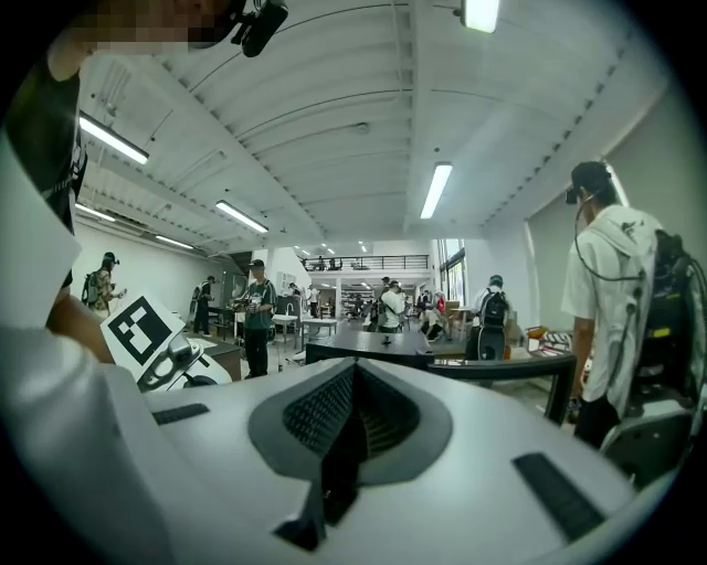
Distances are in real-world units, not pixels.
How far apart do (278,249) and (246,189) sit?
203.7 cm

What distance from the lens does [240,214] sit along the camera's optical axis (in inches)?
85.22

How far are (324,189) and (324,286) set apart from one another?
9.391 feet

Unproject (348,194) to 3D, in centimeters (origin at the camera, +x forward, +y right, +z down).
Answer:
(240.2, -16.3, -129.0)

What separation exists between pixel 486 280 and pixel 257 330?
4340 millimetres

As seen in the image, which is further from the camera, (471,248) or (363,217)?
(471,248)

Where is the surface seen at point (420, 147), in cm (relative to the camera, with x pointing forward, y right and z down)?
(140.3, 63.0, -135.5)

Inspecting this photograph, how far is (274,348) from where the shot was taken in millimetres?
3047

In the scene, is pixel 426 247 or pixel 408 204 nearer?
pixel 408 204

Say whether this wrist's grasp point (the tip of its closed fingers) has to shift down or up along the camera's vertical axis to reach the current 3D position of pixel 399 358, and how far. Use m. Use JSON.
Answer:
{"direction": "down", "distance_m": 0.152}

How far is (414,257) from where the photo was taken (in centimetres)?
462.5

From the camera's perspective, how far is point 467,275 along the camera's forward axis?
396.4cm

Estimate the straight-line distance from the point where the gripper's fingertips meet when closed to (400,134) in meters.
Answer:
1.975

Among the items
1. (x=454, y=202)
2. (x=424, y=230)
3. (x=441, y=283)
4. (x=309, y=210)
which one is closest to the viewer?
(x=454, y=202)

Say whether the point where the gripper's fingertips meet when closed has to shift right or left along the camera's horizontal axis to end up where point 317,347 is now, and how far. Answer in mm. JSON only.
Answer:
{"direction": "left", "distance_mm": 118}

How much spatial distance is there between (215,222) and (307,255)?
2.439m

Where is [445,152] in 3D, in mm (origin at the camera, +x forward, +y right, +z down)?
(1482, 968, -1409)

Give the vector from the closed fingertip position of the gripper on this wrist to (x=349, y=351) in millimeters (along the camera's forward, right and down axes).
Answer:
(341, -20, 153)

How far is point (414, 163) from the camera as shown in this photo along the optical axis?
164.1cm

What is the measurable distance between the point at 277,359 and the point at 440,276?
4387mm

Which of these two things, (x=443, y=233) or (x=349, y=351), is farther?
(x=443, y=233)

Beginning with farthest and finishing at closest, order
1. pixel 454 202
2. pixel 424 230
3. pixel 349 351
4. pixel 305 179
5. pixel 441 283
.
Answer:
pixel 441 283 → pixel 424 230 → pixel 454 202 → pixel 305 179 → pixel 349 351

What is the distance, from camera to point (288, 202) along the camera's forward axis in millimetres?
2406

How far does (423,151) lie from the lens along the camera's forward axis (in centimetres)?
146.6

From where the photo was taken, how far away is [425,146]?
1.423 meters

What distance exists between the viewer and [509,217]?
88.33 inches

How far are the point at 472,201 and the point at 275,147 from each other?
293.6 cm
